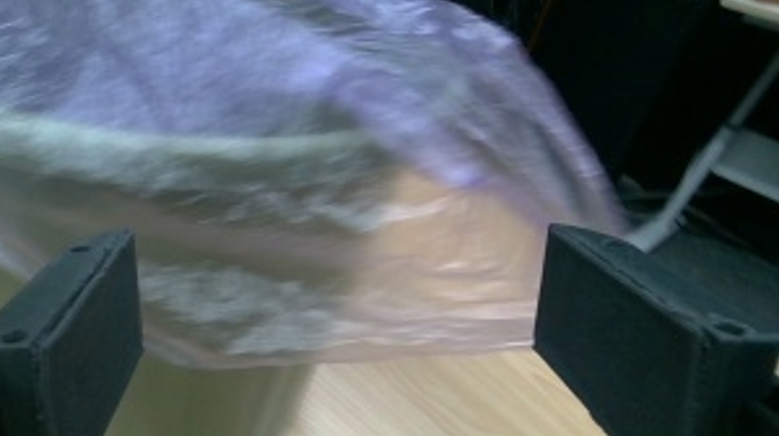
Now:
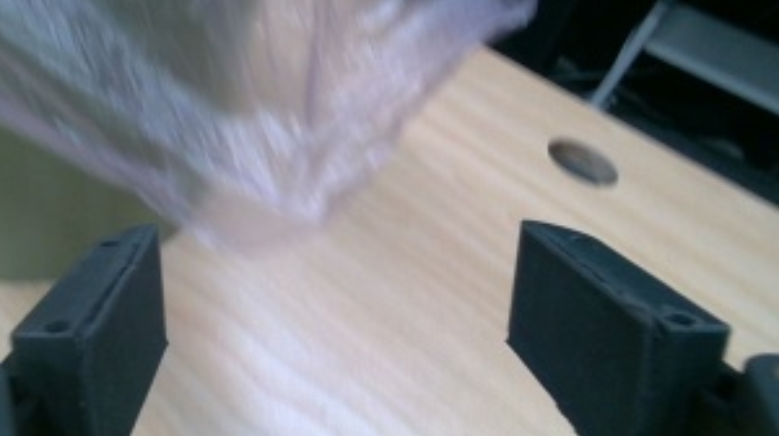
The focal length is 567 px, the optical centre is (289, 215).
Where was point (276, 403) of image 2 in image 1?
out of view
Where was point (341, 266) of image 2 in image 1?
out of view
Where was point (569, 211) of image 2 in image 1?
hidden
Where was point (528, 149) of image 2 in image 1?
hidden
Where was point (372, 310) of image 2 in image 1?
out of view
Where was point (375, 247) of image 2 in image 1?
out of view
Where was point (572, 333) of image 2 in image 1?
on the gripper
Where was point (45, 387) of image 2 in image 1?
on the gripper
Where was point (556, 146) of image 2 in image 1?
hidden
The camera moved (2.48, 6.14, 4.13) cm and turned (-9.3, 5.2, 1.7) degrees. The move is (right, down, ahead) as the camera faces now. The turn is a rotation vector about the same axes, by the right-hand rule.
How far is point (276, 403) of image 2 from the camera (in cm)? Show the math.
In image 1: out of view, so can't triangulate
Depth ≈ 21.5 cm
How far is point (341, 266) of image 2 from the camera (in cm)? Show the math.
In image 1: out of view, so can't triangulate
Depth ≈ 27.2 cm
